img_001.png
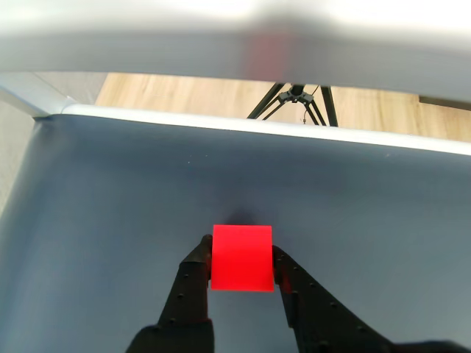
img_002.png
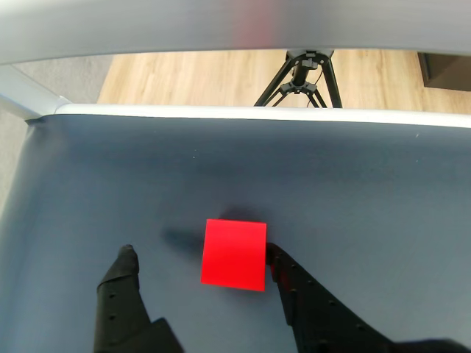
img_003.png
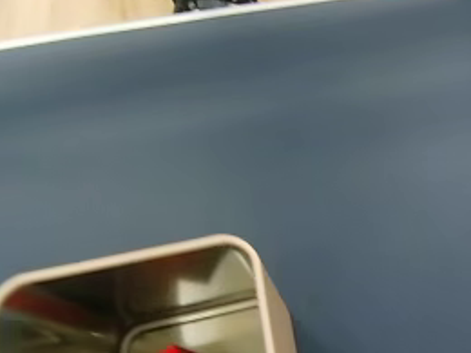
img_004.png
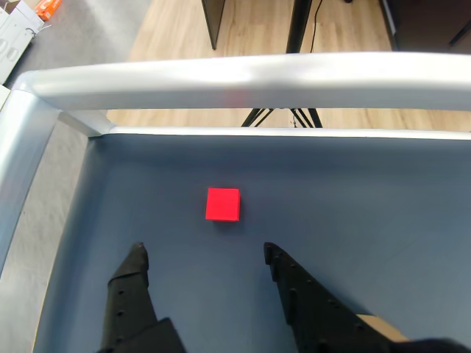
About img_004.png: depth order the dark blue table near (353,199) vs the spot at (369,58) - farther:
dark blue table near (353,199)
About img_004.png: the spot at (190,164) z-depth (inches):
7.2
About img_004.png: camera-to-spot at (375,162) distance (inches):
6.4
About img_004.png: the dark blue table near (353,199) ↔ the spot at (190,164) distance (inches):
6.1
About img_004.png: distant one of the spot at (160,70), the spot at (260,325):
spot at (260,325)
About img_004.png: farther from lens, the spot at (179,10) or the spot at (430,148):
spot at (179,10)
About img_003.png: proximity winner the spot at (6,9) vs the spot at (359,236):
spot at (359,236)
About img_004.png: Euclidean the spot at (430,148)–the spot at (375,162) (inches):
1.9
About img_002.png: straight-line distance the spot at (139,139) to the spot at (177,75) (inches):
34.6
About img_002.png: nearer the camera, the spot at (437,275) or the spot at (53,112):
spot at (437,275)
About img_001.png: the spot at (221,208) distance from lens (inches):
4.6
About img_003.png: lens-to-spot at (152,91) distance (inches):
9.6
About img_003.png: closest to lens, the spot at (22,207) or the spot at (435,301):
spot at (435,301)
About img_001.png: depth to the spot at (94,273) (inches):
4.7
